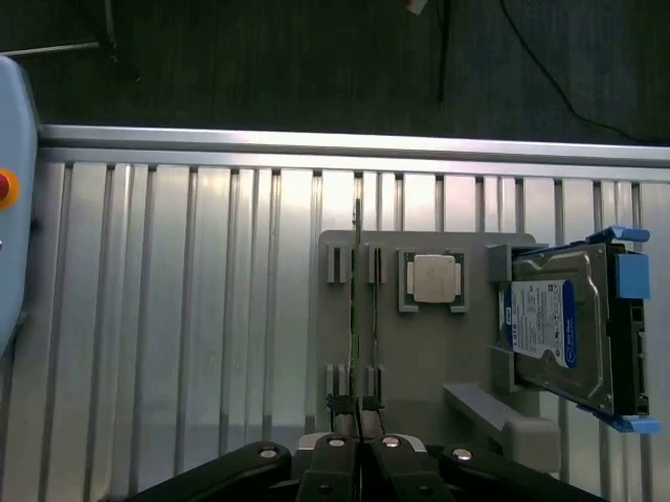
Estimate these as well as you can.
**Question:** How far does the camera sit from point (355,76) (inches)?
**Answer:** Roughly 51.3 in from the viewpoint.

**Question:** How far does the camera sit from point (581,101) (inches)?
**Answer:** Roughly 52.8 in from the viewpoint.

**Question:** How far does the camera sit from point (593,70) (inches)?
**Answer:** Roughly 53.4 in from the viewpoint.

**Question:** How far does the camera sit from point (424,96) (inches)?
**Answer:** Roughly 51.5 in from the viewpoint.

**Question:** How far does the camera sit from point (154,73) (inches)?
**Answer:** Roughly 50.2 in from the viewpoint.

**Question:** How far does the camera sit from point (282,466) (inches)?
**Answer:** Roughly 3.9 in from the viewpoint.

